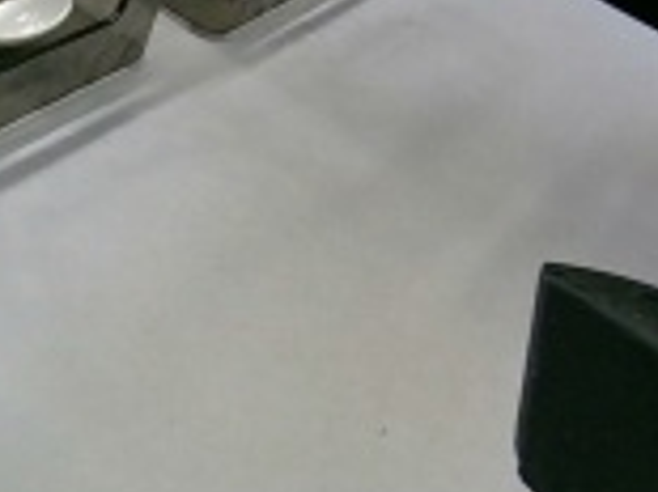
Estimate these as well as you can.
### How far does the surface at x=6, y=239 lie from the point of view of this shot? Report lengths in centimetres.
Close to 28.2 centimetres.

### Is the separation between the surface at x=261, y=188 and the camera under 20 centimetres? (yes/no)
No

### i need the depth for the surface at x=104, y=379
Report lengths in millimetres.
I'd say 262 millimetres.

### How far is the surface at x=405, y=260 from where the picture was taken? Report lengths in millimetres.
Roughly 358 millimetres from the viewpoint.

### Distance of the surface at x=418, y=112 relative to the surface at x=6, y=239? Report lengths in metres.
About 0.216 metres, straight-line.

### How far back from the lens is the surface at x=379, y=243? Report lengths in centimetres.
Close to 35.8 centimetres.

